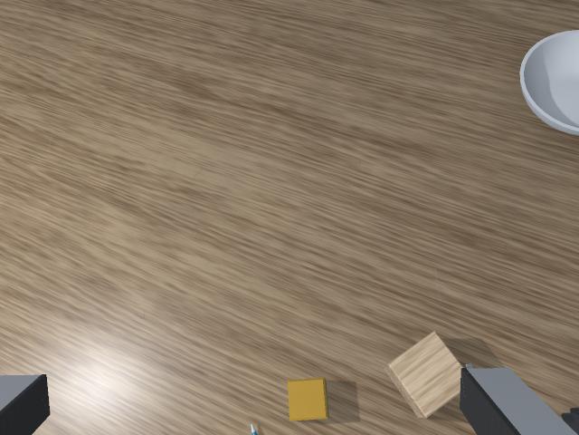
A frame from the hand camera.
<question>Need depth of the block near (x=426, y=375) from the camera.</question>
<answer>Approximately 275 mm.</answer>
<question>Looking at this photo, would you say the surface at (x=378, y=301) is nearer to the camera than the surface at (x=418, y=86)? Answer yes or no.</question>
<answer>Yes.</answer>
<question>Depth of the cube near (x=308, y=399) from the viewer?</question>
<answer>Approximately 290 mm.</answer>
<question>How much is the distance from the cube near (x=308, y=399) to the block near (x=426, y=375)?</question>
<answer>Approximately 76 mm.</answer>
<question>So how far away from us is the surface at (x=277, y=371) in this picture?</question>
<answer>Approximately 322 mm.</answer>
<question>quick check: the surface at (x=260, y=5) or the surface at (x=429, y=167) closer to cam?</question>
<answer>The surface at (x=429, y=167).</answer>
